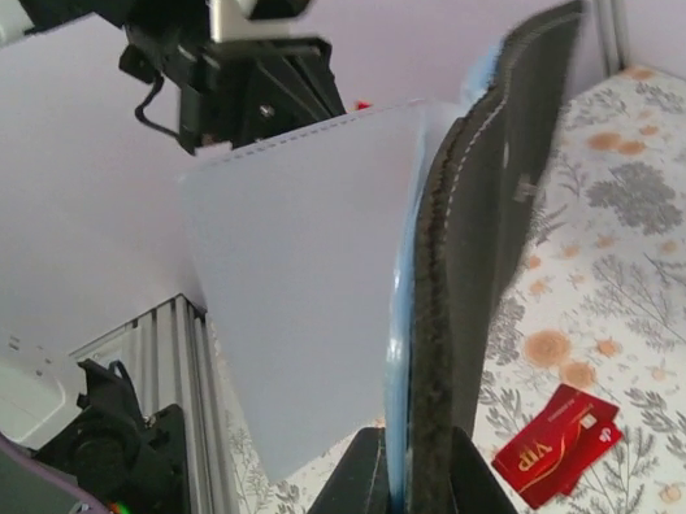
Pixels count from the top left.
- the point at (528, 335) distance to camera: 514 mm
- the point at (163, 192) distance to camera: 739 mm
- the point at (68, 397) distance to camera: 459 mm
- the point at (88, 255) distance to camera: 757 mm
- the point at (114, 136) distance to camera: 687 mm
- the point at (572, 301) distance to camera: 520 mm
